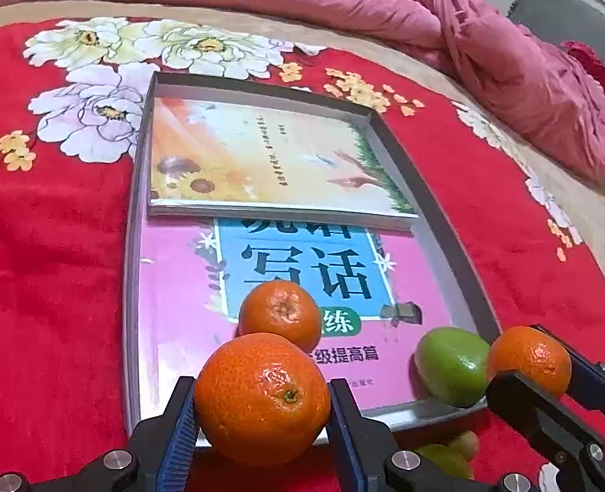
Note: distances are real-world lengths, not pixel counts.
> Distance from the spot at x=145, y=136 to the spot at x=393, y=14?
around 65.0 cm
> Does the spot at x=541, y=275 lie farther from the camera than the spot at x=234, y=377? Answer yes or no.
yes
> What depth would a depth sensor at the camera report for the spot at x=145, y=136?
around 24.5 cm
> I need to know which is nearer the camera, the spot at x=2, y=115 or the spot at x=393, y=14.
the spot at x=2, y=115
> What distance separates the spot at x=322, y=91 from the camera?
around 40.9 cm
